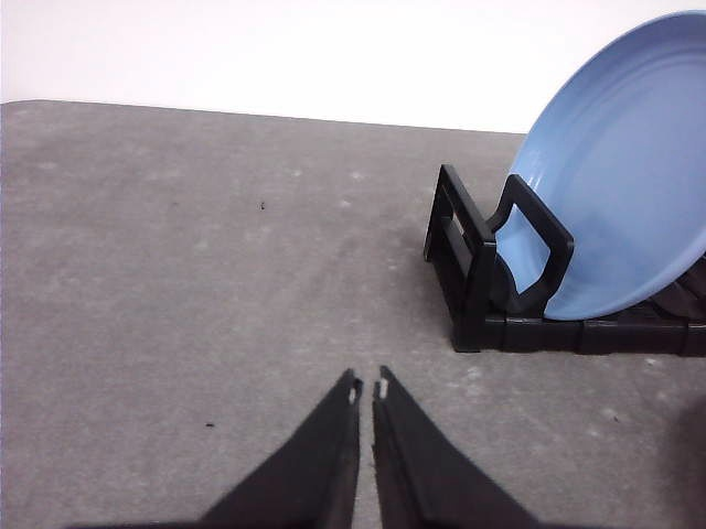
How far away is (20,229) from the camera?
38.7cm

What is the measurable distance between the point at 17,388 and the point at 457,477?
0.266 m

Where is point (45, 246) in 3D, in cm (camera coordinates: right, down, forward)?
(-23.7, -1.3, 37.2)

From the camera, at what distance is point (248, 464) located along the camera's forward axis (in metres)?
0.234

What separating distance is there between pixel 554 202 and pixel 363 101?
386 millimetres

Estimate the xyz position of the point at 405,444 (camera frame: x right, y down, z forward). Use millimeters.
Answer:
(7, 32, 88)

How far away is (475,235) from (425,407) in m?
0.101

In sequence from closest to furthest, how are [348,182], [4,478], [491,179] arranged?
[4,478], [348,182], [491,179]

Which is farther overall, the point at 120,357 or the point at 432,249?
the point at 432,249

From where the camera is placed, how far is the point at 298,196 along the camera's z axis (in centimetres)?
48.6

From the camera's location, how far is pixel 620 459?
0.844 ft

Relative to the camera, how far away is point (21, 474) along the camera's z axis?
0.218 m

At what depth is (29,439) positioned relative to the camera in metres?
0.234

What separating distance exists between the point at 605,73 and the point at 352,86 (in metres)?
0.388

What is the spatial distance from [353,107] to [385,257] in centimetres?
36.6

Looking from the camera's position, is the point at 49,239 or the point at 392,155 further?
the point at 392,155

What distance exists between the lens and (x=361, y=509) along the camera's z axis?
0.725ft

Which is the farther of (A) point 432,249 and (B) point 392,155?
(B) point 392,155

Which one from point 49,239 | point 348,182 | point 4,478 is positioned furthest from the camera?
point 348,182

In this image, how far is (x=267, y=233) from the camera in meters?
0.419

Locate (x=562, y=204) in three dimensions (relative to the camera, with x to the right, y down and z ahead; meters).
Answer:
(0.148, -0.045, 0.381)

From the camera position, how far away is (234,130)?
63.0 cm

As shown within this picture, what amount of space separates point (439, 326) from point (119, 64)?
574 mm
